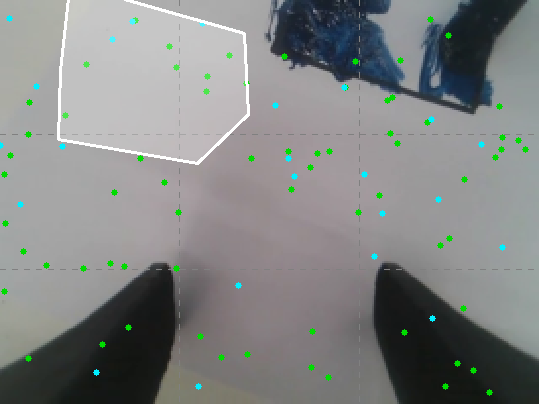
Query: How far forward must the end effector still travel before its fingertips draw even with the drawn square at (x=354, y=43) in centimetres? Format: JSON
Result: {"value_cm": 7.4}
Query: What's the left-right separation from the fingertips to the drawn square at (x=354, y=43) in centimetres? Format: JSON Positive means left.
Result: {"left_cm": -3.3}
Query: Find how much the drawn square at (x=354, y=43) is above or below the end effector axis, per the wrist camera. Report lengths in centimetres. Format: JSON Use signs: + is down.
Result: {"down_cm": -6.6}
